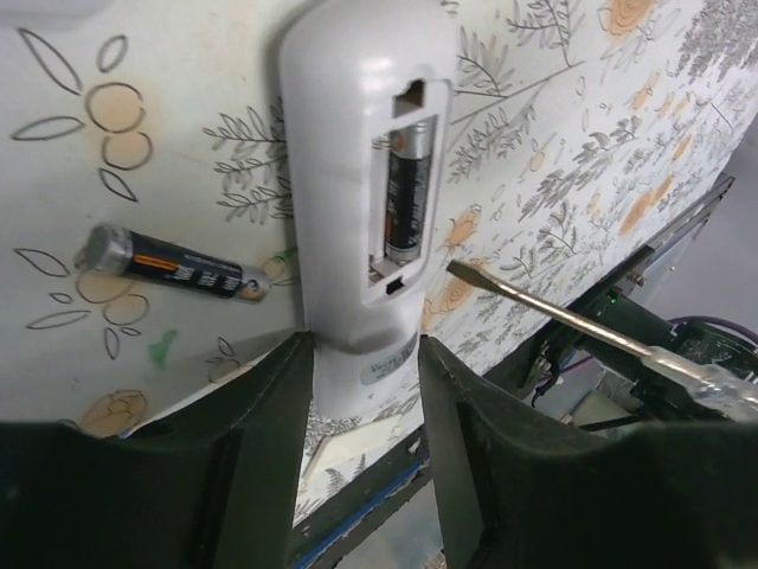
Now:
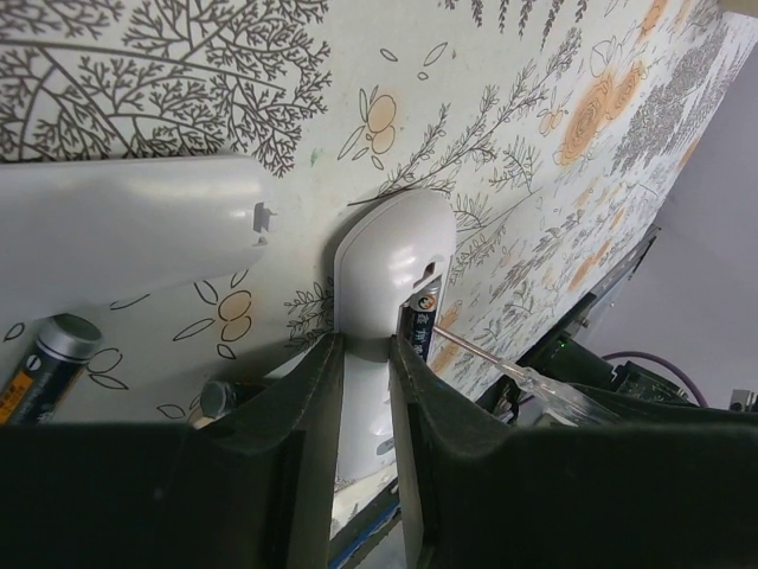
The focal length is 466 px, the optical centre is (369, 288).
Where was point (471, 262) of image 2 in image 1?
[490, 150]
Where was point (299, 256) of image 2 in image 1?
[214, 51]
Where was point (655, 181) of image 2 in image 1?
[731, 107]
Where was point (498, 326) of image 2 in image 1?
[531, 258]
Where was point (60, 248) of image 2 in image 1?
out of view
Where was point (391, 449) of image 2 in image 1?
[384, 380]
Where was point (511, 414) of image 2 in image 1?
[549, 377]
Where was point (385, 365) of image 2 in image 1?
[360, 244]
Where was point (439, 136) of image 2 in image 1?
out of view
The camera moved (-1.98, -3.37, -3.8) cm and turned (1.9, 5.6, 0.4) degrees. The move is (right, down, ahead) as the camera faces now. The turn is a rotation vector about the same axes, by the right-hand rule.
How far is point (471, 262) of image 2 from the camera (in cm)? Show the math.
In image 1: (490, 150)
Lens distortion: small
With the camera's turn undone = (490, 150) rotated by (-1.9, -5.6, -0.4) degrees = (441, 169)
Disparity in y = 169 − 262 = -93 px
Pixels from centre = 169 − 288 = -119 px
Depth = (focal length × move down − pixels from centre × move ahead) / disparity = (466 × (-3.37) − (-119) × (-3.8)) / (-93) = (-1570.42 − 452.2) / (-93) = -2022.62 / (-93) = 21.7 cm
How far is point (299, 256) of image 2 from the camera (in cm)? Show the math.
In image 1: (214, 51)
Lens distortion: small
With the camera's turn undone = (214, 51) rotated by (-1.9, -5.6, -0.4) degrees = (163, 63)
Disparity in y = 63 − 256 = -193 px
Pixels from centre = 63 − 288 = -225 px
Depth = (focal length × move down − pixels from centre × move ahead) / disparity = (466 × (-3.37) − (-225) × (-3.8)) / (-193) = (-1570.42 − 855) / (-193) = -2425.42 / (-193) = 12.6 cm
